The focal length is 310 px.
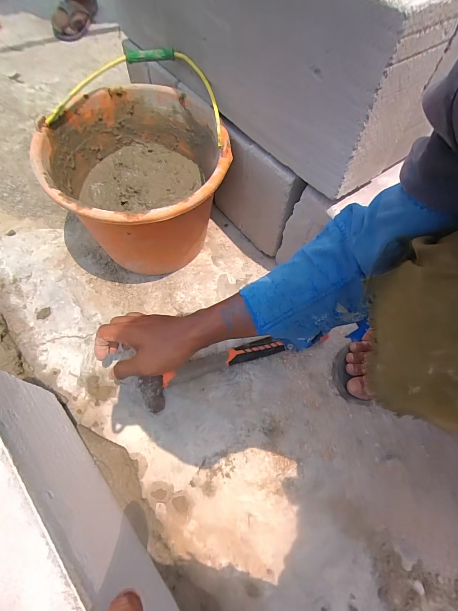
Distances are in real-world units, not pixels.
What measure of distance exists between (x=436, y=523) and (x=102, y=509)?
441mm

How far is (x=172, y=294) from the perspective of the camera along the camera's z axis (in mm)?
591

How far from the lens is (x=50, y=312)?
56.5 centimetres

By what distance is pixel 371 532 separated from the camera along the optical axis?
0.421m

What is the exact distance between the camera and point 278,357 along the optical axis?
0.537 meters

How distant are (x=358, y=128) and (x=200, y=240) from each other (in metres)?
0.331

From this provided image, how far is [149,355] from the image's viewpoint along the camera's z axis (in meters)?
0.374

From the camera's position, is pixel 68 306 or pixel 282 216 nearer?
pixel 282 216

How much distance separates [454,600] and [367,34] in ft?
2.096

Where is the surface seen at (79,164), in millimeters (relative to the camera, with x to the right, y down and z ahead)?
(-263, -247, 552)

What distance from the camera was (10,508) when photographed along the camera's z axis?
23.3cm

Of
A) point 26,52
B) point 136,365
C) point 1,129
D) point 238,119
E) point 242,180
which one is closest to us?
point 136,365

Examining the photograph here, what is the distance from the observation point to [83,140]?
1.801 ft

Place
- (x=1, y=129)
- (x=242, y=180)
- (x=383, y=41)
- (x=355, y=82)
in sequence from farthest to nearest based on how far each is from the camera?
(x=1, y=129)
(x=242, y=180)
(x=355, y=82)
(x=383, y=41)

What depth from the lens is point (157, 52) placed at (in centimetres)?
49.8

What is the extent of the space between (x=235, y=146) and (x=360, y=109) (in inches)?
9.47

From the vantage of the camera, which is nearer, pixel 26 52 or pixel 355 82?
pixel 355 82

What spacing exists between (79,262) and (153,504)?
0.444 m

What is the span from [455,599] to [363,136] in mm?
570

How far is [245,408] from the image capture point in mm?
497

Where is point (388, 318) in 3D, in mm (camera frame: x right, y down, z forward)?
(101, 8, 200)

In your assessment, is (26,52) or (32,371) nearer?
(32,371)

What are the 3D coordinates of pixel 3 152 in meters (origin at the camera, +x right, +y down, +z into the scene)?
(-0.548, -0.372, 0.763)
